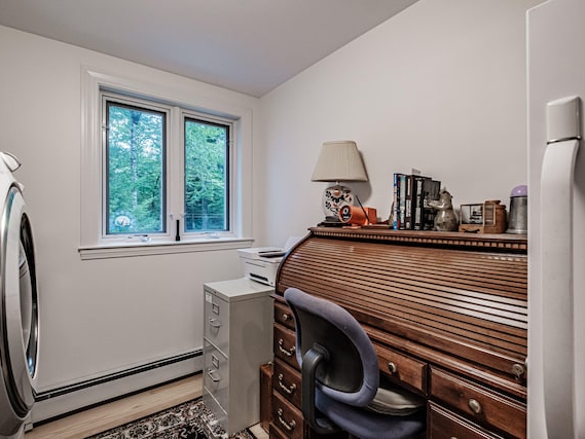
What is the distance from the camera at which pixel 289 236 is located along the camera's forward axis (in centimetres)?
256

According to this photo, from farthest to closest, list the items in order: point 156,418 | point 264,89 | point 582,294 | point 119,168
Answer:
point 264,89 > point 119,168 > point 156,418 > point 582,294

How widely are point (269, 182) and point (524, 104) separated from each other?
1.95 meters

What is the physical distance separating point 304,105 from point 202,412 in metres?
2.36

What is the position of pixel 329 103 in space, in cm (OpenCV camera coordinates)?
(27, -84, 219)

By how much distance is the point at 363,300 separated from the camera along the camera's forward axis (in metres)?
1.23

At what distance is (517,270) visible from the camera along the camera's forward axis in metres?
0.92

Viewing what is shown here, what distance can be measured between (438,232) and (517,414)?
596mm

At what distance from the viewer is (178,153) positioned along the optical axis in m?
2.59

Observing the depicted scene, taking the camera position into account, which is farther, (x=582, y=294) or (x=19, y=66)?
(x=19, y=66)

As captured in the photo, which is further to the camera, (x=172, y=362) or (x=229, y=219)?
(x=229, y=219)

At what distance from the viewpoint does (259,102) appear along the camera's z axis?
2.97 m

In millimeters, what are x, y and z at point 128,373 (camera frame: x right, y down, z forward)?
(-1215, 1137, 2199)

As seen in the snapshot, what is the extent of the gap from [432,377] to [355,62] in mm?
1852

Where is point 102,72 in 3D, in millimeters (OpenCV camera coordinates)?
(-1358, -1049, 2121)

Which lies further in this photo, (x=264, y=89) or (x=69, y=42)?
(x=264, y=89)

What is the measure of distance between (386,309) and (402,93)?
4.05 feet

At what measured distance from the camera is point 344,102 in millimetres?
2071

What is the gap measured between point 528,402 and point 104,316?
243 cm

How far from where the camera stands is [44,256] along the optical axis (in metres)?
1.92

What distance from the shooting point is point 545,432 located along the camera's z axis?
50 cm

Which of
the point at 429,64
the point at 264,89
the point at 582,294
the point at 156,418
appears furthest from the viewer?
the point at 264,89

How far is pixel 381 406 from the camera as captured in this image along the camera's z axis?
39.5 inches
